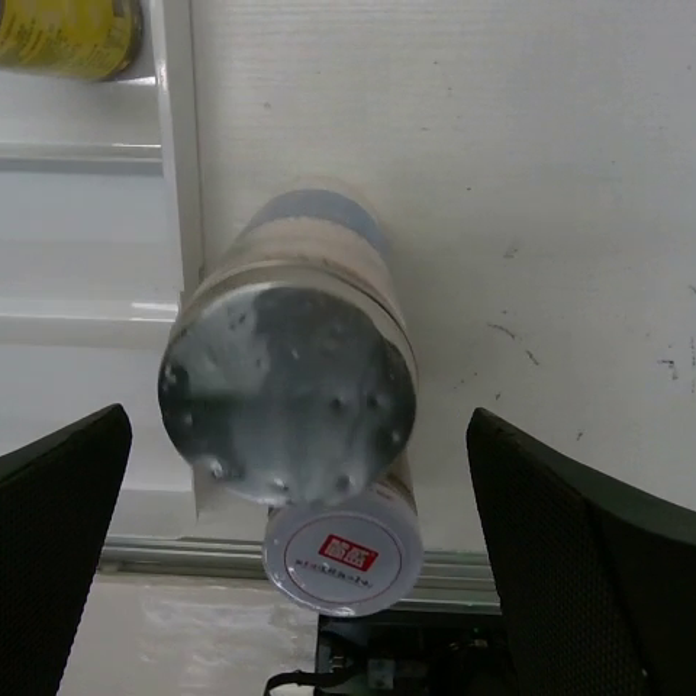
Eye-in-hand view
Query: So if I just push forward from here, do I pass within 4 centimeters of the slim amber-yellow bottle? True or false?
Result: false
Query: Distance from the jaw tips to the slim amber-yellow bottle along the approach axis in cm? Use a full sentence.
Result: Moving straight along its axis, the tool tip reaches the level of the slim amber-yellow bottle after 10.7 centimeters.
